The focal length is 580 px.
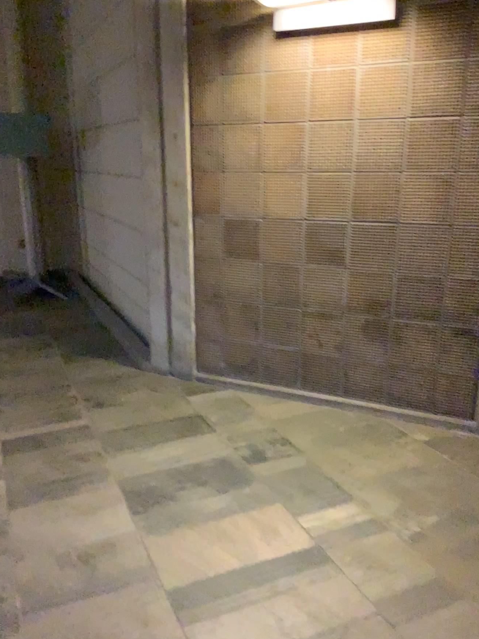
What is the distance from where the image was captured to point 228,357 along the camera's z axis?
12.0ft

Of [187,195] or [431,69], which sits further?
[187,195]

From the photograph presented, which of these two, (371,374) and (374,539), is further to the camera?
(371,374)

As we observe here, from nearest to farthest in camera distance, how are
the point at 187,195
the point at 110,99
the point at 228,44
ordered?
the point at 228,44 < the point at 187,195 < the point at 110,99

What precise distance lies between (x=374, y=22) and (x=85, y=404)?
2529 millimetres

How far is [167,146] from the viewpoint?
11.2 feet

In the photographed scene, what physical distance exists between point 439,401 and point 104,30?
3.71 m

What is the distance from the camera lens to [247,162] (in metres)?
3.27

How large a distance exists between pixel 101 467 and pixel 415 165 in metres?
2.10

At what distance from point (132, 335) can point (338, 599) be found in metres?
2.83

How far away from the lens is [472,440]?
117 inches

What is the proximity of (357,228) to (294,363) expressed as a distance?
2.88 feet

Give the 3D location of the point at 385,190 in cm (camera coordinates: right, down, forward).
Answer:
(74, -66, 298)

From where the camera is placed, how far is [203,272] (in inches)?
141

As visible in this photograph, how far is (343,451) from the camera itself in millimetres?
2882

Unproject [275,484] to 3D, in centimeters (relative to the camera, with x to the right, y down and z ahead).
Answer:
(16, 73, 260)

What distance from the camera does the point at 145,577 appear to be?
2007mm

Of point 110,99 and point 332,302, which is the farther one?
point 110,99

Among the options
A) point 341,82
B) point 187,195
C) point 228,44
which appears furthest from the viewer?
point 187,195

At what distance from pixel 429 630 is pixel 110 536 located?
3.83 feet

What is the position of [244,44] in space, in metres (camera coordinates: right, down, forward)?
(0.03, -1.46, 3.11)

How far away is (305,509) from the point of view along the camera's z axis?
2419 mm

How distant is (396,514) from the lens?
2.38 m
